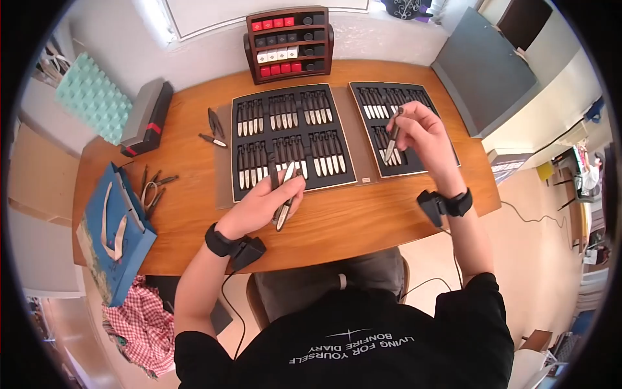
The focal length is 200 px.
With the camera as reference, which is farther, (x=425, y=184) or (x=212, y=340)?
(x=425, y=184)

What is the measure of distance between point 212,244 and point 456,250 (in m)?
0.422

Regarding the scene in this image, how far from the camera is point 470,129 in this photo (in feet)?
1.355

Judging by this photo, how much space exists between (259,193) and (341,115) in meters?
0.252

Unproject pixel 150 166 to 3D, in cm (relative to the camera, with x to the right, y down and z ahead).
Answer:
(-40.1, -6.7, 36.5)

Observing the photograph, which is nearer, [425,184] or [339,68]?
[425,184]

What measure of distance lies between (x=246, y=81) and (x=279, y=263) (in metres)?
0.440

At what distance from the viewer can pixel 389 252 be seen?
0.518m

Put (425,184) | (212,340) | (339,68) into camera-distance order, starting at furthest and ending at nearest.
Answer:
(339,68) > (425,184) > (212,340)

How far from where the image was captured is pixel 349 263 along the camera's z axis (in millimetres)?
498

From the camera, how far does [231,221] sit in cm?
25.6

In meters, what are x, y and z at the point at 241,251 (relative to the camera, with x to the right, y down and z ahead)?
(-0.110, 0.090, 0.285)

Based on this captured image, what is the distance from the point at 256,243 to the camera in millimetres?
292

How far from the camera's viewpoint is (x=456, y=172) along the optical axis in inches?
9.33

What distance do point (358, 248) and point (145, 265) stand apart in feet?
1.557

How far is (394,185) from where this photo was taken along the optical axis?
1.207 feet

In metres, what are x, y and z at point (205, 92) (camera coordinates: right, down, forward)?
(-0.289, -0.272, 0.430)

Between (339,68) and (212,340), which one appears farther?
(339,68)

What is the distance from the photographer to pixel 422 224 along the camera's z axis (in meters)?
0.358

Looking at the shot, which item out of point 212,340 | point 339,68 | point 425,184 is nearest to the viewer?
point 212,340

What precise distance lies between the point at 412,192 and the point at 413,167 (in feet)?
0.169

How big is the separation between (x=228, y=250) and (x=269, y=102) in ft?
1.017

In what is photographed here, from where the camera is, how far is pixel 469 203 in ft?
0.791
